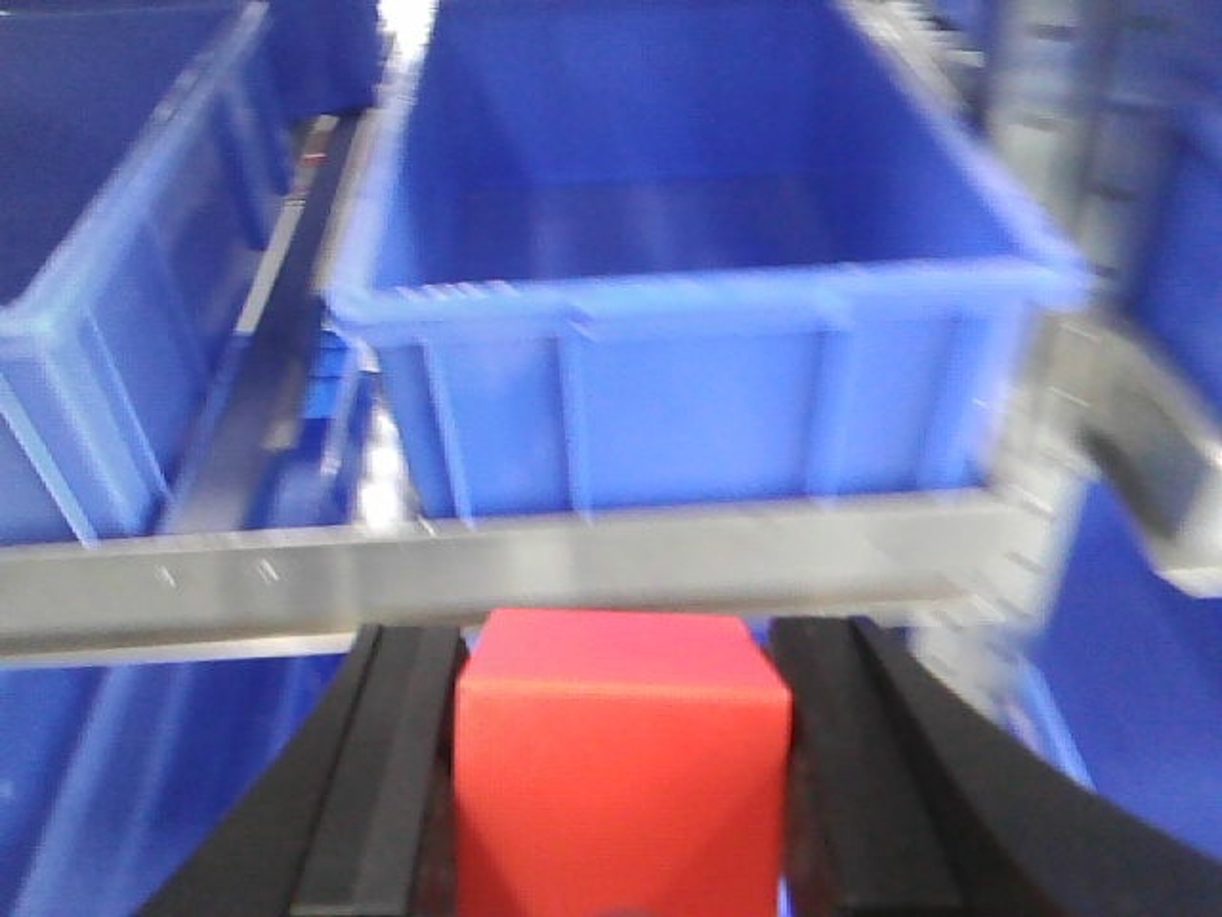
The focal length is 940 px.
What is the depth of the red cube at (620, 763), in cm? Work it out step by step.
Actual span ≈ 3.4 cm
Edge pixels: (455, 763), (787, 763)
Span in pixels = 787 - 455 = 332 px
Distance from the camera = focal length * actual span / span in pixels = 940 * 3.4 / 332 = 9.6 cm
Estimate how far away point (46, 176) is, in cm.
81.9
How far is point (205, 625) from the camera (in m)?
0.56
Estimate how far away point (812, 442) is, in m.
0.52
